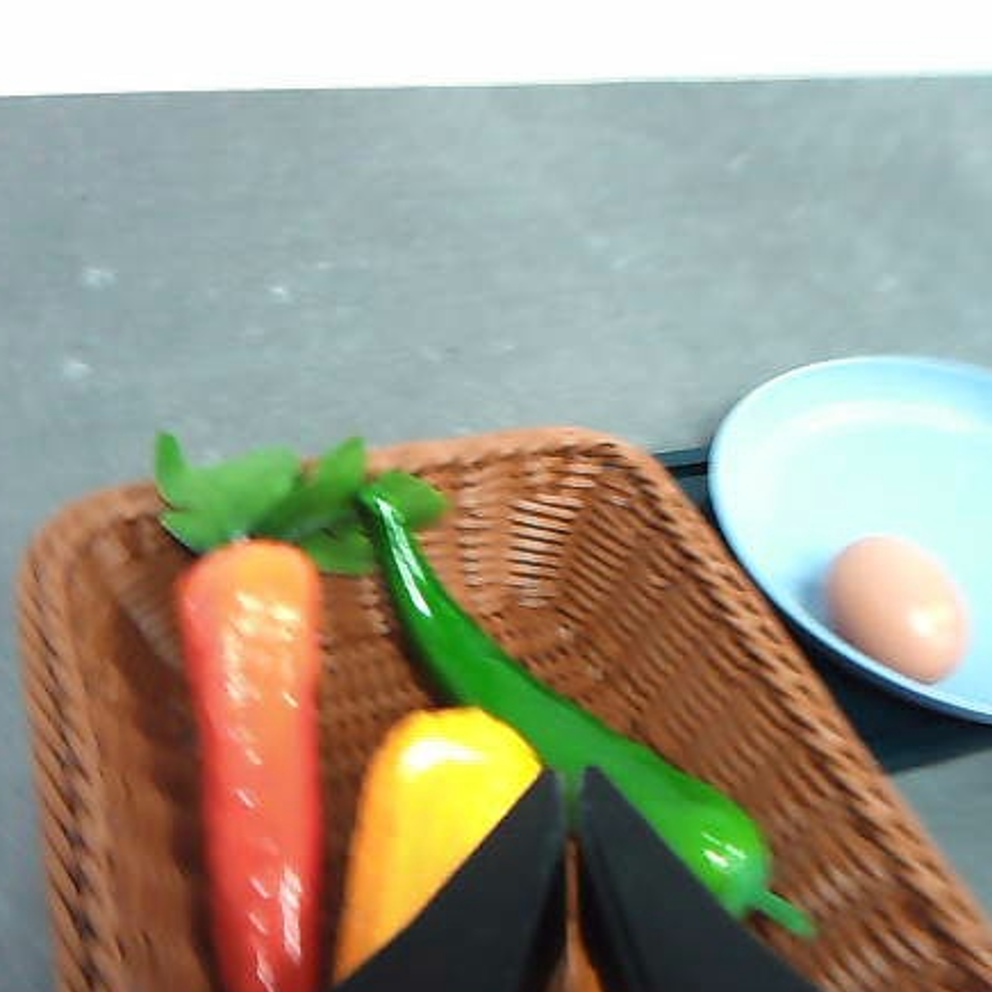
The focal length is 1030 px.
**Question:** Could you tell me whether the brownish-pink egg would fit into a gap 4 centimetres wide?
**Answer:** no

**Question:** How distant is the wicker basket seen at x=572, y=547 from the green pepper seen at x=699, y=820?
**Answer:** around 11.8 centimetres

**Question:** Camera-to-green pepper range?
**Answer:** around 27.7 centimetres

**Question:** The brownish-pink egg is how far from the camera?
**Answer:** around 36.5 centimetres

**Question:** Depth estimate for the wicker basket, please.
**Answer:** around 36.3 centimetres

